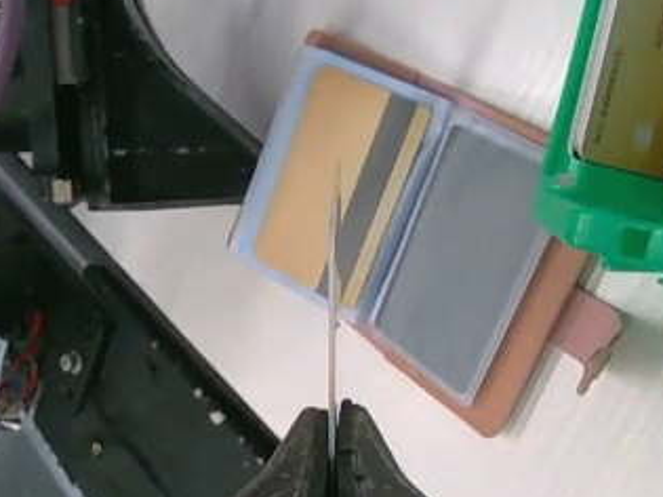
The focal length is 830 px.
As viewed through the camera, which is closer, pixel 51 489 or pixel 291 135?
pixel 291 135

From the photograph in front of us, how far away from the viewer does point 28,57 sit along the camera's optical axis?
0.315 meters

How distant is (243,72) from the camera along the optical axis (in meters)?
0.404

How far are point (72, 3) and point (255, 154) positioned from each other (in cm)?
9.3

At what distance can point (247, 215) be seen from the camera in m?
0.359

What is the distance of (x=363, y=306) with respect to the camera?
0.329m

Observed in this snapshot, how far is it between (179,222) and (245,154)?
90mm

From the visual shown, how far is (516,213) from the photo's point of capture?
28.4 cm

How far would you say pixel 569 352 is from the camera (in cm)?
27.6

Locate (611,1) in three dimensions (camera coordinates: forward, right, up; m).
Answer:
(0.216, 0.073, 0.064)

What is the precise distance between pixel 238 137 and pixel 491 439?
164 mm

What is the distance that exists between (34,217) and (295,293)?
0.758ft

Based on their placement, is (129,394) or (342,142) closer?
(342,142)

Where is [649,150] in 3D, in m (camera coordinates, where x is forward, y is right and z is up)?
(0.235, 0.091, 0.028)

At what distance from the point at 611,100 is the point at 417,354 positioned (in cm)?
12.6

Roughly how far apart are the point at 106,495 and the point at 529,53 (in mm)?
337

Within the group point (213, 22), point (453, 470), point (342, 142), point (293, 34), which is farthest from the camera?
point (213, 22)

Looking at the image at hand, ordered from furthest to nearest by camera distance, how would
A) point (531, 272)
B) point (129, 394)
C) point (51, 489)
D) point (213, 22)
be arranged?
1. point (51, 489)
2. point (129, 394)
3. point (213, 22)
4. point (531, 272)

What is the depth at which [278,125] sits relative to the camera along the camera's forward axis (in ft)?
1.147

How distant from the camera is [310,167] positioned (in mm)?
342

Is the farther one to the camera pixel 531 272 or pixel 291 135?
pixel 291 135

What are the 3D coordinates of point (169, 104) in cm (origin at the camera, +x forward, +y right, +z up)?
(34.5, -6.6, 5.8)

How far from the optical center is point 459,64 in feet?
1.039
